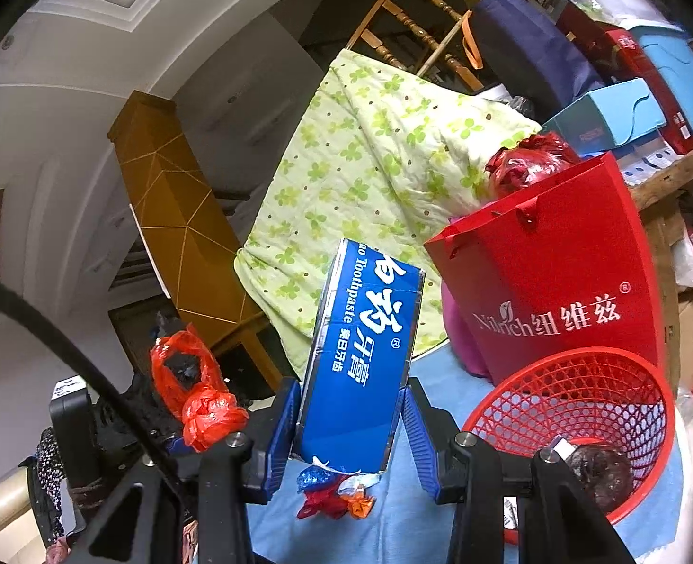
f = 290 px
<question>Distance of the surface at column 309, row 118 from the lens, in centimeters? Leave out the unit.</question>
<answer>130.1</answer>
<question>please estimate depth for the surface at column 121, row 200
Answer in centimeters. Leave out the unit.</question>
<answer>234.3</answer>
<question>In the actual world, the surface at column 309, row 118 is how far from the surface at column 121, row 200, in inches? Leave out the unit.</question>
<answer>96.4</answer>
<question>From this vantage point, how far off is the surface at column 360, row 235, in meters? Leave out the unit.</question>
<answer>1.269</answer>
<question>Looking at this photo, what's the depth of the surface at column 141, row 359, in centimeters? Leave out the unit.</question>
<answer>354.9</answer>
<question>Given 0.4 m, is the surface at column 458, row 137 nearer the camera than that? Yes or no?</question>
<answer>no</answer>
